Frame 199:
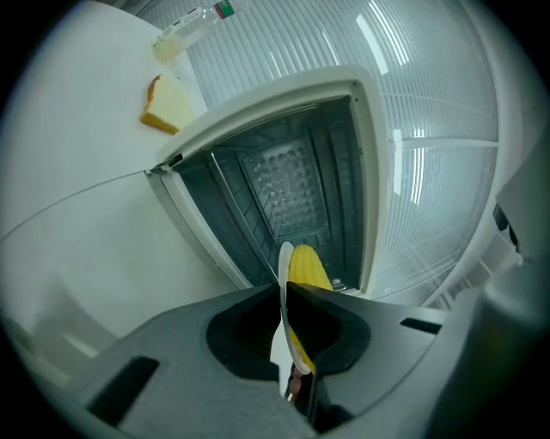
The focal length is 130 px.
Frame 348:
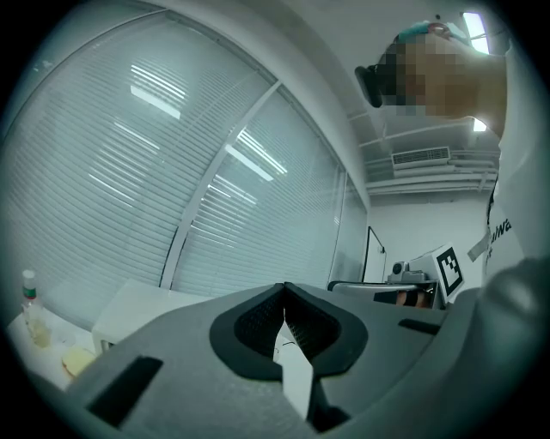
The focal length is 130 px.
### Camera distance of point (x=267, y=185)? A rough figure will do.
Measured from the camera, point (x=267, y=185) is 63 centimeters away.

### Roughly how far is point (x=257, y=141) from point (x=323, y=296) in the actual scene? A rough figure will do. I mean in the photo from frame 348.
In the real scene, point (x=257, y=141) and point (x=323, y=296) are separated by 68 centimeters, point to point.

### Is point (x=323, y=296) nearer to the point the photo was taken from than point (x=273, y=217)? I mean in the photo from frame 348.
yes

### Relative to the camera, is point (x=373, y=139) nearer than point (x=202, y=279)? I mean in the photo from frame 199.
yes

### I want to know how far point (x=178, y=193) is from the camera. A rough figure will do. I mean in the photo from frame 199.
The distance between the lens and point (x=178, y=193) is 14 centimeters.

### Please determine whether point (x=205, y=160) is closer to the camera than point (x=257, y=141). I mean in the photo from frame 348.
yes

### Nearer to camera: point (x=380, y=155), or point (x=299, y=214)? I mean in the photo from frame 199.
Of point (x=380, y=155) and point (x=299, y=214), the camera is closer to point (x=380, y=155).

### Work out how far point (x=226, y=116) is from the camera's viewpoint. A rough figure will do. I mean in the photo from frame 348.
The estimated depth of point (x=226, y=116) from the camera is 46 centimeters.

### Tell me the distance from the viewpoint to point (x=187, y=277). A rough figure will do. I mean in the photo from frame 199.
The z-distance from the camera to point (x=187, y=277) is 15 centimeters.

